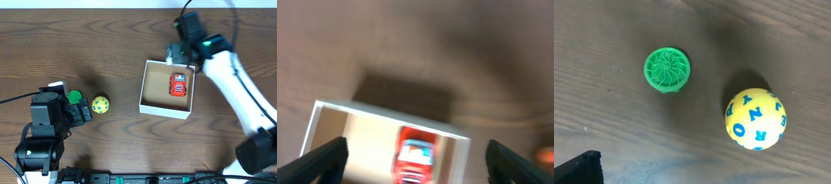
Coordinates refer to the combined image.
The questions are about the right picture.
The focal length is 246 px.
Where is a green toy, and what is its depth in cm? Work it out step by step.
Location: (667, 69)
Opposite edges: (644, 70), (690, 70)
Apparent span = 690 - 644 = 46 px
True span: about 5.2 cm
Depth = focal length * true span / apparent span = 246 * 5.2 / 46 = 27.8 cm
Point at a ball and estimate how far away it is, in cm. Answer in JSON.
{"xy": [755, 118], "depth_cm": 23.9}
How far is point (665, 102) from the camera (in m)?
0.294
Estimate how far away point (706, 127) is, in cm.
29.3
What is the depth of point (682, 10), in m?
0.328
